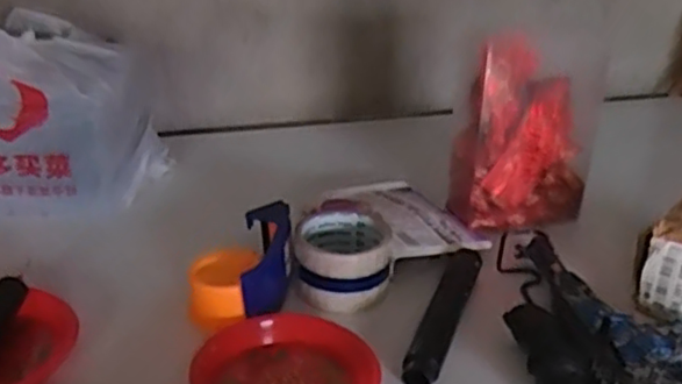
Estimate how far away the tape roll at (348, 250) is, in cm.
71.0
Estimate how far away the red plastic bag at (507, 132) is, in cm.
78.8
